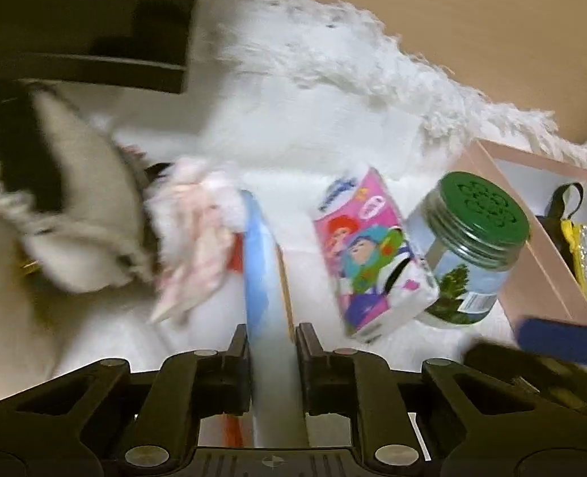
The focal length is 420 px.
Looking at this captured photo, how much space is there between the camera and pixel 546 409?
0.221 feet

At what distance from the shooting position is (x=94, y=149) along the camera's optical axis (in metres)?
0.140

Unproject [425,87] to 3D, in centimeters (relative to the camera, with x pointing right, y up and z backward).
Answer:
(11.6, 13.1, -34.3)

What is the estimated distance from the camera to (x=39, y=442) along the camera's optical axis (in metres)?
0.056

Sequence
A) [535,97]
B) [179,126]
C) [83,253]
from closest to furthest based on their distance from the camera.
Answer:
[83,253]
[179,126]
[535,97]

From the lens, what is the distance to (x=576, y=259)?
0.984ft

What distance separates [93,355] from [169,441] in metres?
0.155

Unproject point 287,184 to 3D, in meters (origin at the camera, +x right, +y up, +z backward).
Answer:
(-0.004, 0.042, -0.333)

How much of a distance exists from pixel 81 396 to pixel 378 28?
13.26 inches

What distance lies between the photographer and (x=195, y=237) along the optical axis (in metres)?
0.180

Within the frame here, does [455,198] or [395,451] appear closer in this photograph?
[395,451]

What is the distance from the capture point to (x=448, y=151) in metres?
0.376

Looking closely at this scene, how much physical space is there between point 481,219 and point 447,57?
0.225m

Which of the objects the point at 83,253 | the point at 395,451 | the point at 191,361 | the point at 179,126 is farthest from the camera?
the point at 179,126

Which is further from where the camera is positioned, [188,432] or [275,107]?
[275,107]

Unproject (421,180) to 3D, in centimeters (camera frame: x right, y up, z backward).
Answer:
(12.1, 5.4, -38.5)

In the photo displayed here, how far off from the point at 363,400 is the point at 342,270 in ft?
0.576

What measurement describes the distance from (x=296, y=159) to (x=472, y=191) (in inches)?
5.71

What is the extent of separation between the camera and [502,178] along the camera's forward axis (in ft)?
1.015

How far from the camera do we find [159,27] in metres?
0.211

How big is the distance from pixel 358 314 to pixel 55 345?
162 millimetres

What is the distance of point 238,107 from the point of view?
308mm

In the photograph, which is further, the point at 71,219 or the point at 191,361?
the point at 71,219
